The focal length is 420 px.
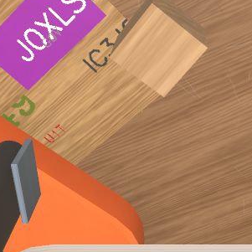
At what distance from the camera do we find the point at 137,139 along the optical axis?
0.318m

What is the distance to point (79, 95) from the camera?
0.304 metres

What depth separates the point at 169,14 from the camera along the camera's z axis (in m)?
0.233

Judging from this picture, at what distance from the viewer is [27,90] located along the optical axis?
306 mm

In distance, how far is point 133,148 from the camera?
0.322m

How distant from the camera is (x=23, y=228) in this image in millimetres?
367

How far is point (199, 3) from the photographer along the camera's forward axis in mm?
263

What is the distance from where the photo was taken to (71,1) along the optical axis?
271mm

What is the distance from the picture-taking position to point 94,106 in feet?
1.006
